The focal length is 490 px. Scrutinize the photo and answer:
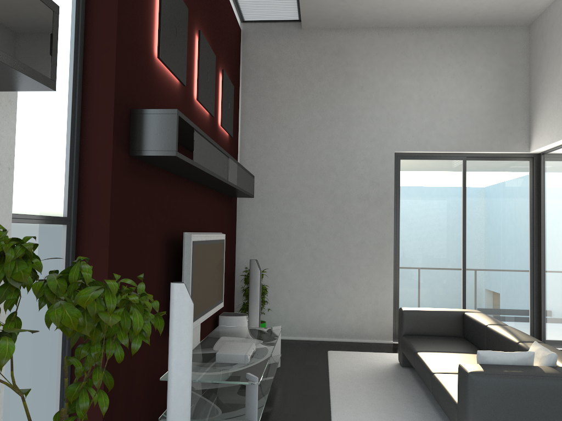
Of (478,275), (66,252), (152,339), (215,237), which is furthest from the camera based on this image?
(478,275)

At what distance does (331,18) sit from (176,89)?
3524mm

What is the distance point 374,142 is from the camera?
696cm

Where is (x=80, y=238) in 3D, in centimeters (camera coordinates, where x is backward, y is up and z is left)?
(-284, -16, 117)

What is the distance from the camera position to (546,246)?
259 inches

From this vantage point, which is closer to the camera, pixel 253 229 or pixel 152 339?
pixel 152 339

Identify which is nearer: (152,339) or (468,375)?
(468,375)

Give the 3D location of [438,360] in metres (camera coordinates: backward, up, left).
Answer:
(-4.35, -1.35, -1.41)

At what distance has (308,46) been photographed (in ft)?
23.3

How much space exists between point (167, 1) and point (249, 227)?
153 inches

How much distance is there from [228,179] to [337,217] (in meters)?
2.53

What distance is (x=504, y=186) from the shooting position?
690cm

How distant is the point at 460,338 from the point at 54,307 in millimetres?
5125

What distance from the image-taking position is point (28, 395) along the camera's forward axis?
7.96 feet

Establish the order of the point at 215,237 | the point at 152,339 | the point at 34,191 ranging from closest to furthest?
the point at 34,191 < the point at 152,339 < the point at 215,237

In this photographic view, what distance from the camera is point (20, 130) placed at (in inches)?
91.6

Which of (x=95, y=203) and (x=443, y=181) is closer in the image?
(x=95, y=203)

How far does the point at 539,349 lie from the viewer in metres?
3.40

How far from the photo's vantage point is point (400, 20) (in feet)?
22.2

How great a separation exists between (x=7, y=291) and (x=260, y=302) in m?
4.99

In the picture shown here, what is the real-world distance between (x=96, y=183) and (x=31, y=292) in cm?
72

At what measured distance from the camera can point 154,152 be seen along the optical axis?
3087mm

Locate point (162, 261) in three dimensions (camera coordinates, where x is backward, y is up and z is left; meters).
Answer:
(-3.80, -0.40, 0.92)
